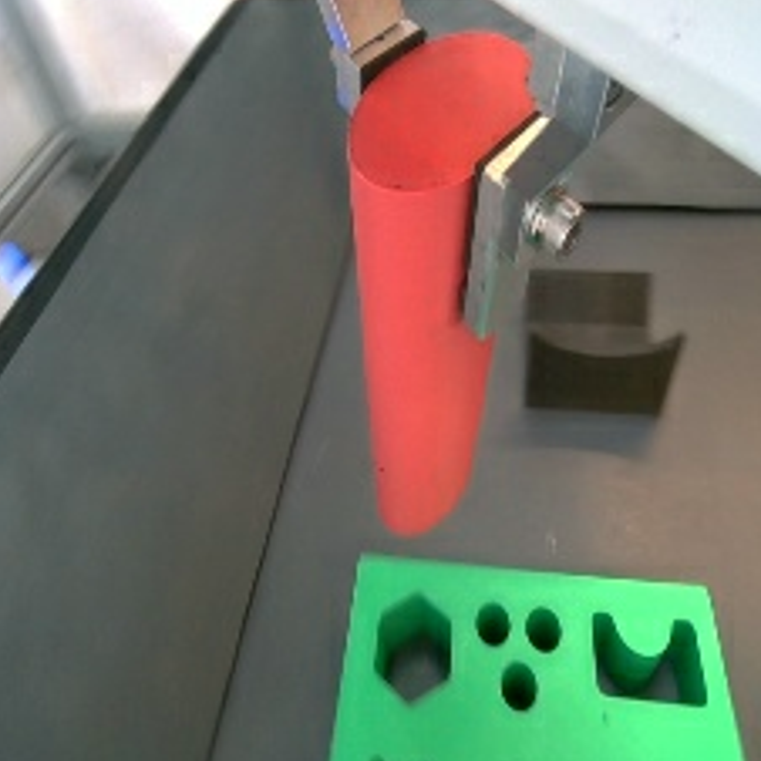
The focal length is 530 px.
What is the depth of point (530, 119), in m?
0.123
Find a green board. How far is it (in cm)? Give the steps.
Location: (611, 661)
Edges: (345, 668), (722, 668)
Apparent size = 722 - 345 = 377 px
Actual size ≈ 22.7 cm
Depth = focal length · actual size / apparent size = 530 · 22.7 / 377 = 31.9 cm
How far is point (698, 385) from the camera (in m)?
0.475
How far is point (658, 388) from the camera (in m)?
0.445
